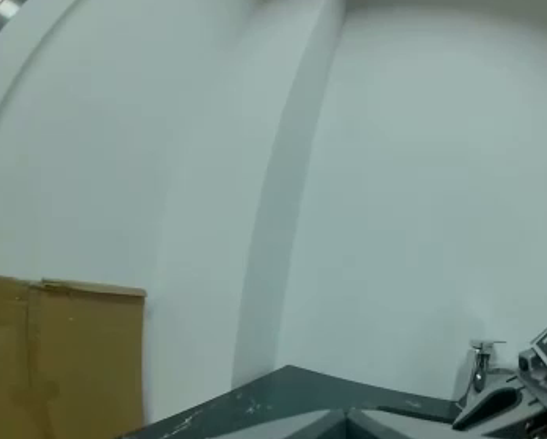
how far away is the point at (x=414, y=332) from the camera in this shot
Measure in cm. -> 49.3 centimeters.
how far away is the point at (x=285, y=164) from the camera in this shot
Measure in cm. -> 72.1 centimeters.
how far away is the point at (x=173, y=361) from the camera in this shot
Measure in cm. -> 60.8 centimeters.
